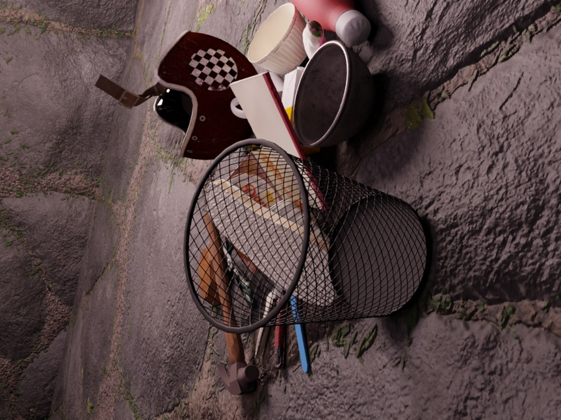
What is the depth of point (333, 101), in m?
0.778
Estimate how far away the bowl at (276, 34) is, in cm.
99.7
